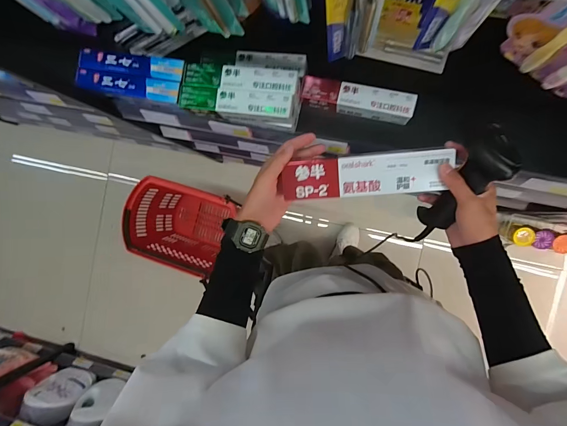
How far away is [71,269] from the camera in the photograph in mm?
1549

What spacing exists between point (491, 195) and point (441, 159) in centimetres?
7.8

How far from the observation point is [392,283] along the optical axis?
54.3 cm

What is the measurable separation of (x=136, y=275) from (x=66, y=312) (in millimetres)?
359

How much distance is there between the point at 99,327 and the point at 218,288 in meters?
1.512

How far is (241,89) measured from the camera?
0.596 m

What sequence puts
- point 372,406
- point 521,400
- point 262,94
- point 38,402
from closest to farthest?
point 372,406
point 521,400
point 262,94
point 38,402

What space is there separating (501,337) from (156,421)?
0.414 meters

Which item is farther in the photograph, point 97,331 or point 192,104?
point 97,331

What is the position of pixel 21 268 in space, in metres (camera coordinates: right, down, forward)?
(-1.261, 0.266, 1.499)

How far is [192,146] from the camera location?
115.2 cm

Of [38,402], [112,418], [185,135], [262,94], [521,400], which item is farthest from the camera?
[38,402]

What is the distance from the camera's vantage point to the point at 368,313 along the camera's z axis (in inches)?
15.15

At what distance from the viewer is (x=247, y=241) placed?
1.393 ft

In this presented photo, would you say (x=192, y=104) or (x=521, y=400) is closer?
(x=521, y=400)

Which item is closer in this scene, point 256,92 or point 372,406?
point 372,406

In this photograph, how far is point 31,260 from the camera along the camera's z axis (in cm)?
147.4

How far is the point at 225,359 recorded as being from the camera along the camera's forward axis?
0.405m

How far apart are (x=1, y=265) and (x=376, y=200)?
5.919ft

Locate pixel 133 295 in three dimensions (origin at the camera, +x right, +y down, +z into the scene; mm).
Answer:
(-807, 442, 1670)

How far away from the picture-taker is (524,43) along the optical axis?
1.205 ft

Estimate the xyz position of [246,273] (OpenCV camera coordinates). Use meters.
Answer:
(-0.054, 0.089, 0.455)

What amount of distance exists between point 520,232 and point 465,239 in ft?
2.880
